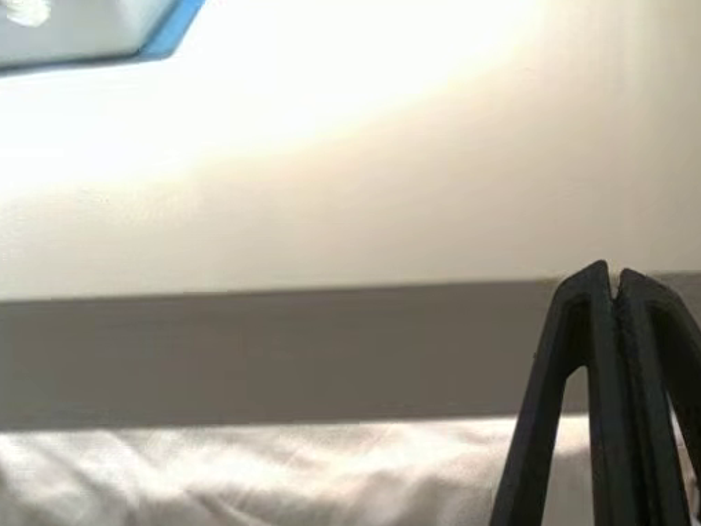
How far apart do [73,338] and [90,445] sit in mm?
382

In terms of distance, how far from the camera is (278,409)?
0.509m

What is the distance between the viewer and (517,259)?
435 mm

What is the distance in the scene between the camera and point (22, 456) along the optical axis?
0.849 m

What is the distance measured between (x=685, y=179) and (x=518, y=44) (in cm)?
21.9

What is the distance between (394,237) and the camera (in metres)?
0.471

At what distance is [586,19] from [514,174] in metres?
0.226

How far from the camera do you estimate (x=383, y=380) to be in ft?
1.574

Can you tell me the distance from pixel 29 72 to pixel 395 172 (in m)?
0.357

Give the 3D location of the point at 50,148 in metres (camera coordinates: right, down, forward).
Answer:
(-0.186, -0.071, 0.631)

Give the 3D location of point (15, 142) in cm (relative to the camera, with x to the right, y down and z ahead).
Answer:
(-21.1, -7.6, 64.8)

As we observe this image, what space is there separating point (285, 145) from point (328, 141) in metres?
0.026

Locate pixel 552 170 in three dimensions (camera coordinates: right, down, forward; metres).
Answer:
(0.113, -0.052, 0.497)

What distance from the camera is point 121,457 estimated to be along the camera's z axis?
2.751 feet

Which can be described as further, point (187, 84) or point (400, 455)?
point (400, 455)

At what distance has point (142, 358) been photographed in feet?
1.636

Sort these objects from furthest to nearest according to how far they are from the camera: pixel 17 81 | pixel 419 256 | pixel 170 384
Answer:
pixel 17 81 → pixel 170 384 → pixel 419 256

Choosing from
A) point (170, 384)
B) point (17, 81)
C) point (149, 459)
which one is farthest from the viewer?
point (149, 459)

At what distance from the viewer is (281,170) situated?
552 millimetres

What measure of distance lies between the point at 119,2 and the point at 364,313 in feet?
1.248

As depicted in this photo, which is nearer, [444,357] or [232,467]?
[444,357]

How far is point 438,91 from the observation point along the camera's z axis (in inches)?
23.70

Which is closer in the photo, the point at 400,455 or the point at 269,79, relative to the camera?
the point at 269,79
